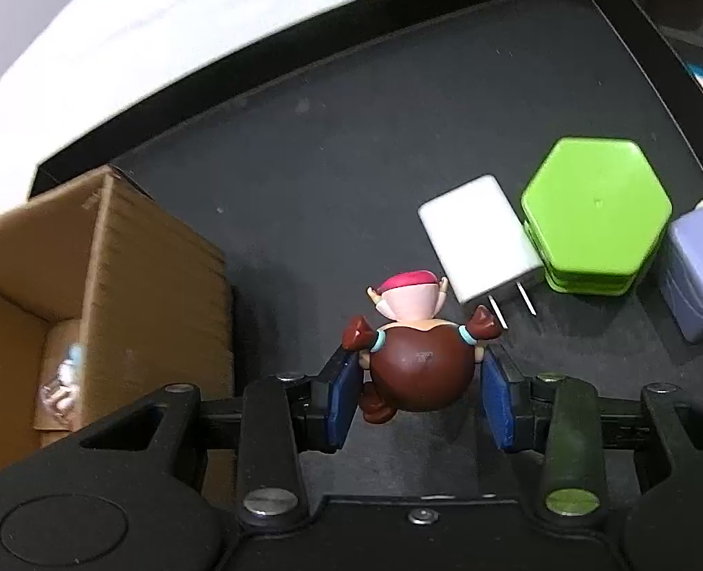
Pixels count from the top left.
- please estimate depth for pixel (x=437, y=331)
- 4.9 inches
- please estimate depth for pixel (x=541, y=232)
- 5.9 inches
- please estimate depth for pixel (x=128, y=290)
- 6.6 inches
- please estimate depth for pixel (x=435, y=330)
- 4.9 inches
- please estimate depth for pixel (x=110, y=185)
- 6.5 inches
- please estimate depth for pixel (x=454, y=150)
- 9.0 inches
